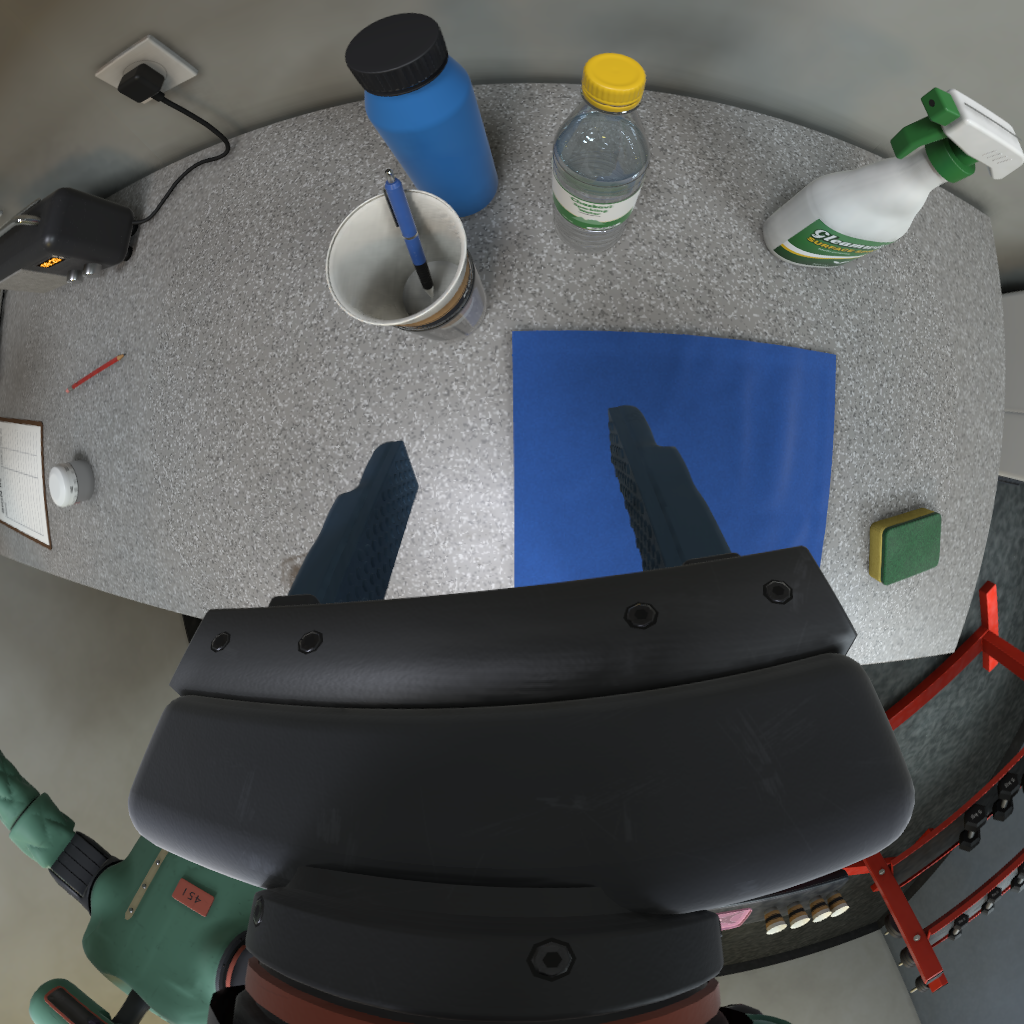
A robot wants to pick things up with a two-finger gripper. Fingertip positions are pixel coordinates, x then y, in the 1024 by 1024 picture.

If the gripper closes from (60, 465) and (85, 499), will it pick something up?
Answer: Yes

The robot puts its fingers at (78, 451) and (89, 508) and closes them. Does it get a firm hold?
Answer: No

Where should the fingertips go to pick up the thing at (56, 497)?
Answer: [[68, 454], [77, 510]]

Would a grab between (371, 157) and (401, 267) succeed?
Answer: No

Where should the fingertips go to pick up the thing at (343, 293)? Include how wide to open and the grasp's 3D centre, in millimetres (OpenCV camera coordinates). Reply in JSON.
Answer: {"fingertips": [[318, 252], [447, 190]], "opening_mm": 90, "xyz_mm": [-81, -179, 232]}

